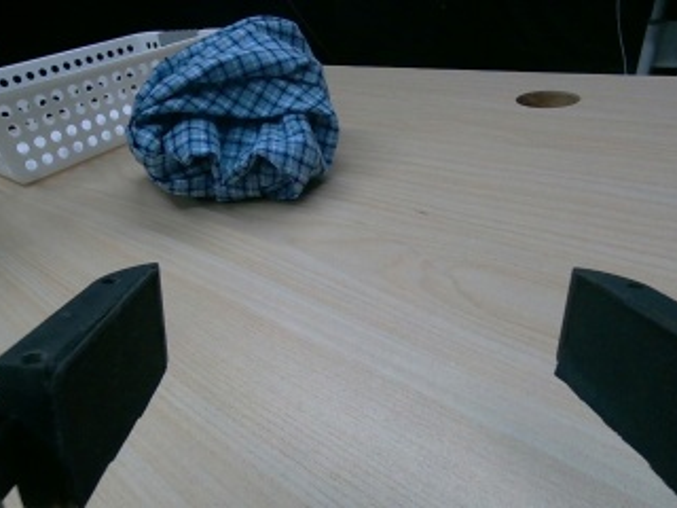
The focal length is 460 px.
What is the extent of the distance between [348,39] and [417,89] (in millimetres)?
1555

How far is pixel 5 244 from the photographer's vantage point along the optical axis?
29.1cm

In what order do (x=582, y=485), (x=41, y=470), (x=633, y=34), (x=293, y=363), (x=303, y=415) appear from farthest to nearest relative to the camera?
1. (x=633, y=34)
2. (x=293, y=363)
3. (x=303, y=415)
4. (x=582, y=485)
5. (x=41, y=470)

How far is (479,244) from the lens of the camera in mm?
230

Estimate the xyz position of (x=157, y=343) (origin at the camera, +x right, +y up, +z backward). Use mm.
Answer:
(-34, -17, -86)

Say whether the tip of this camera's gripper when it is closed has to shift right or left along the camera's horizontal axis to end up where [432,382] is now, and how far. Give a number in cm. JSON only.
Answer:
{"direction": "right", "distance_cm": 2.9}

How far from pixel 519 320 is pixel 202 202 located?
0.214 meters

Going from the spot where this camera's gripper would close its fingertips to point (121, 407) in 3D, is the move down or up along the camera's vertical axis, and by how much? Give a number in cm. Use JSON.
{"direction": "down", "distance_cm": 1.9}

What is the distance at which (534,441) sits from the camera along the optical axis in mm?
141

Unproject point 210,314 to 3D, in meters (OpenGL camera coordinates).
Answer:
(-0.059, -0.028, -0.208)

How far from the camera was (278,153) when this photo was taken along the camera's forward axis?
10.35 inches

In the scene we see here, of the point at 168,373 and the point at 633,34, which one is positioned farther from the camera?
the point at 633,34

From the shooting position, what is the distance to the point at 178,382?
0.176 meters

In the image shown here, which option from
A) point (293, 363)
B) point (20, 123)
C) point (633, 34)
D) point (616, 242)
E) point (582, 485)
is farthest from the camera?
point (633, 34)

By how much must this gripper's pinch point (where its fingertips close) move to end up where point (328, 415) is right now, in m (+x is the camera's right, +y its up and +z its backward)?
(-0.007, -0.049, -0.044)

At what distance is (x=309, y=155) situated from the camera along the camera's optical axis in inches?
10.71

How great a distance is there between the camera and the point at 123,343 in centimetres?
7.3

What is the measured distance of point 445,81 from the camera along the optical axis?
48.4 centimetres

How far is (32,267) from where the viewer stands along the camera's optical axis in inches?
10.33

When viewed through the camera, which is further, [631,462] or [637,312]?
[631,462]

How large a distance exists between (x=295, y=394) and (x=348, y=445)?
0.029 m

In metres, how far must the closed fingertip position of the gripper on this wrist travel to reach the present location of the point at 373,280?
0.104

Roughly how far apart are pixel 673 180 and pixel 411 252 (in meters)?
0.157

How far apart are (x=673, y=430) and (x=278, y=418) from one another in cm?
11.5

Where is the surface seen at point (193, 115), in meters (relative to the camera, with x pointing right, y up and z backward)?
(-0.091, 0.087, -0.285)

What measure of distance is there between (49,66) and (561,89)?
51.7 centimetres

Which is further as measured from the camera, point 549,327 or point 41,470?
point 549,327
